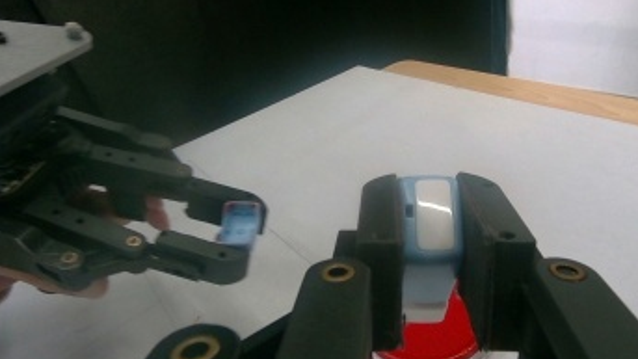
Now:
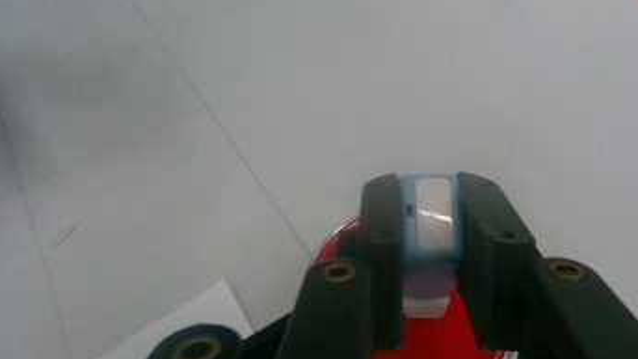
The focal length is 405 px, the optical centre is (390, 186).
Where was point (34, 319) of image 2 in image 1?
out of view
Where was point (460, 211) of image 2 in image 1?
on the gripper
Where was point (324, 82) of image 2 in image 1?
[350, 203]
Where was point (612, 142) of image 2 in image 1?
[550, 200]
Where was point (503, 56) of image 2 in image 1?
[467, 164]
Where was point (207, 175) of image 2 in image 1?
[282, 271]
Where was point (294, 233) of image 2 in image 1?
hidden
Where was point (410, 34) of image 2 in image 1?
[402, 163]
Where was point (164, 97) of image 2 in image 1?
hidden
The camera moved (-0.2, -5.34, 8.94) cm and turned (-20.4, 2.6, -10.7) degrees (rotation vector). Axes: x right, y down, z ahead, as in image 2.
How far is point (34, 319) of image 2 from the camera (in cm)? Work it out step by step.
In image 1: out of view, so can't triangulate
Depth by eye ≈ 15.5 cm
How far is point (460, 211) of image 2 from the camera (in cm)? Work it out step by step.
In image 1: it moves with the camera, so can't triangulate
Depth by eye ≈ 9.3 cm
